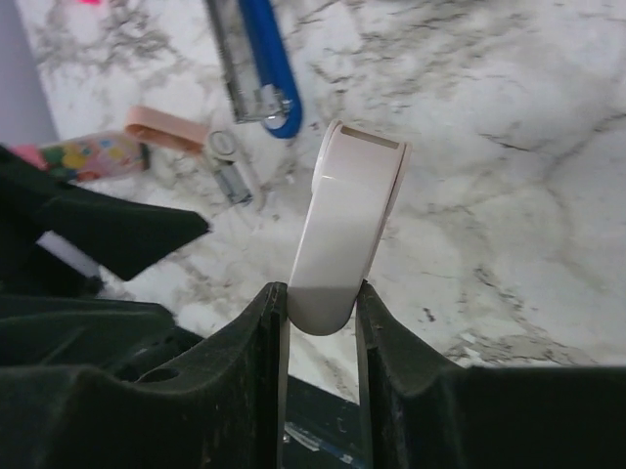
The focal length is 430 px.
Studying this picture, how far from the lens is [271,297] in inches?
4.85

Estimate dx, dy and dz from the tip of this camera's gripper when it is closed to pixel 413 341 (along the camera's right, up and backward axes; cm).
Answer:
(1.8, -0.3, 6.0)

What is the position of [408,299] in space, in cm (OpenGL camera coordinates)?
(5.9, -4.0, -25.9)

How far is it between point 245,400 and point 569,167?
6.62 inches

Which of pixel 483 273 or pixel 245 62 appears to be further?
pixel 245 62

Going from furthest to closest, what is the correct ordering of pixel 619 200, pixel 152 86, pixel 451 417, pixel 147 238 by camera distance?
pixel 152 86 → pixel 147 238 → pixel 619 200 → pixel 451 417

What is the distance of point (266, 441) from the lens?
0.305 ft

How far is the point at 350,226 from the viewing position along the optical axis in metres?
0.126

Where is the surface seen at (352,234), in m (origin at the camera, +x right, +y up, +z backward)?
(0.012, 0.000, -0.126)

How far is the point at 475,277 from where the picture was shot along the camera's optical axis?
0.222 m

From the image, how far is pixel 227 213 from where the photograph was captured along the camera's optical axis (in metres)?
0.374

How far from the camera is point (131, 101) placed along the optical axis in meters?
0.437

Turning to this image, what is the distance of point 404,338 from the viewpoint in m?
0.091

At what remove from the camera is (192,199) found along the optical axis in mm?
409

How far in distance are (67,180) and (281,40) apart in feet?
0.834

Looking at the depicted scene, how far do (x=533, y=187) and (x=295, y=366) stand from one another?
0.255 m

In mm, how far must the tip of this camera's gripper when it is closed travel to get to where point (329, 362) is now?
203

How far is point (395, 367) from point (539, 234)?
15.1cm

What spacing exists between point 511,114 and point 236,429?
0.581 ft

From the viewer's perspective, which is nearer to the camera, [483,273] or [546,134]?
[546,134]

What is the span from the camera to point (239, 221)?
0.364m

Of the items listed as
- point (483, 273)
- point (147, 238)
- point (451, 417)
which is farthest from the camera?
point (147, 238)

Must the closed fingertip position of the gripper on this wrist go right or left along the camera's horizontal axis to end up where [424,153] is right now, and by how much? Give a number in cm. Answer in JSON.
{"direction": "right", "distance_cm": 5.5}

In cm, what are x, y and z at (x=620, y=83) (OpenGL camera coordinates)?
(11.7, 5.8, -15.4)

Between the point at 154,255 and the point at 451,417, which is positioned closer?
the point at 451,417

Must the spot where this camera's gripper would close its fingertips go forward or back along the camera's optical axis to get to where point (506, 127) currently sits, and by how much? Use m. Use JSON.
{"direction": "forward", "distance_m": 0.039}

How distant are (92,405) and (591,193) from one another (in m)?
0.195
